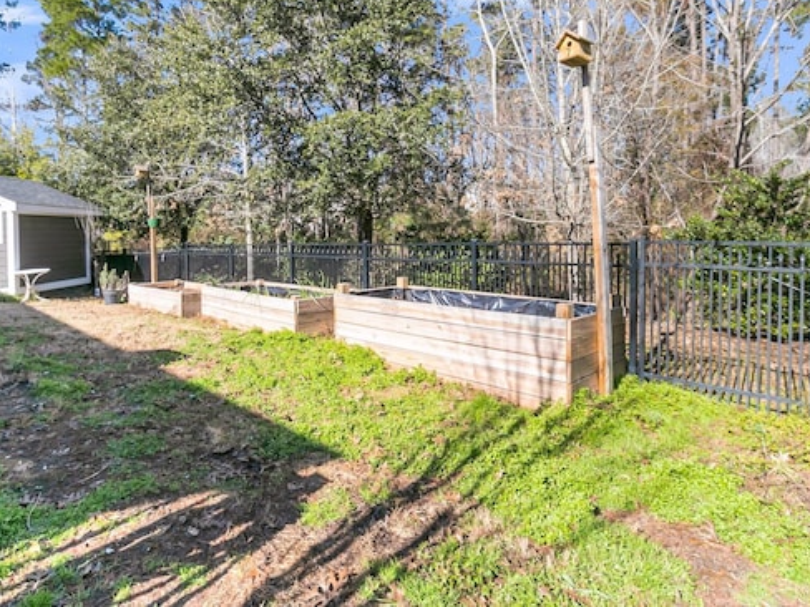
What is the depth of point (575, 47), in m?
4.13
